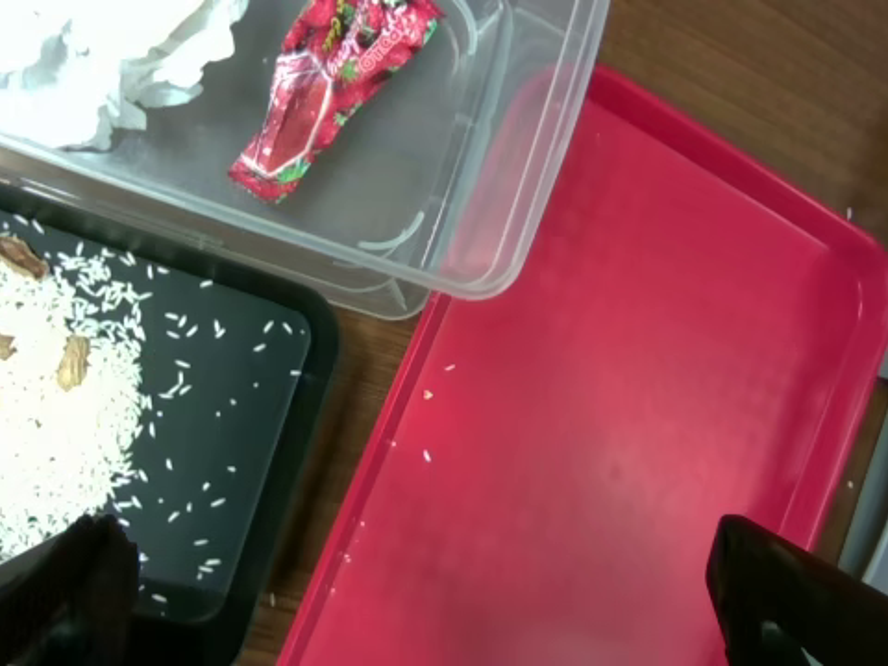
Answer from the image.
Input: Is the gripper currently to the right of the white tissue, so that it must move left? Write 1 for yes and 0 for no.
Output: 1
Input: Horizontal and vertical move so the jaws point at the red wrapper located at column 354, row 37?
Output: left: 33 mm / up: 74 mm
Input: Up or down, in the image from the gripper's camera, to point the fingers at the white tissue?
Output: up
Input: What distance along the pointing axis separates the jaws from the white tissue?
Output: 205 mm
Input: gripper to the red serving tray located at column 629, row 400: go left or go right?
Output: right
